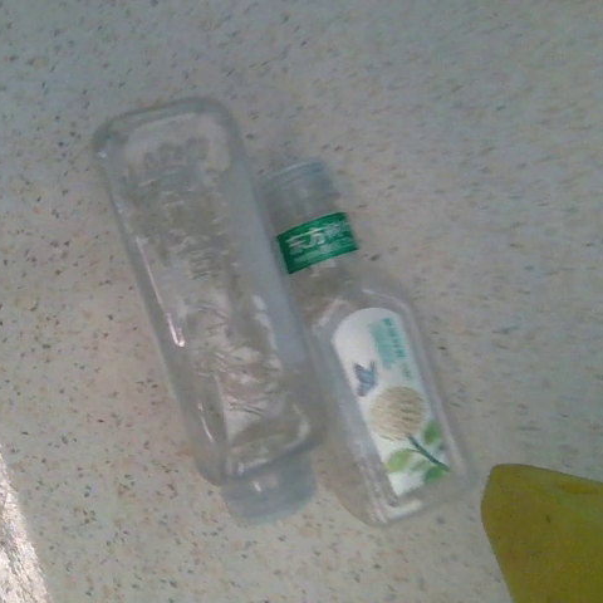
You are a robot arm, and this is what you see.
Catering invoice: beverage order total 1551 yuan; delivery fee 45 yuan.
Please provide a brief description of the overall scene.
Two clear plastic bottles lie side by side on a pale, speckled surface, pointing in opposite directions. One has a green neck band and a white label showing a flower, while the other has no visible label. Part of a yellow object appears in the lower right corner.

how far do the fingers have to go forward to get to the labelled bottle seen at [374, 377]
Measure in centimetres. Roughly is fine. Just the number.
10

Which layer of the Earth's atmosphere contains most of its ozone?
The stratosphere contains most of the ozone in the Earth's atmosphere.

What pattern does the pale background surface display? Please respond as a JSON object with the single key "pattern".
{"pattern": "speckled"}

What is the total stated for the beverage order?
1551 yuan

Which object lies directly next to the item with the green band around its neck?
A clear plastic bottle with no visible label lies directly next to it.

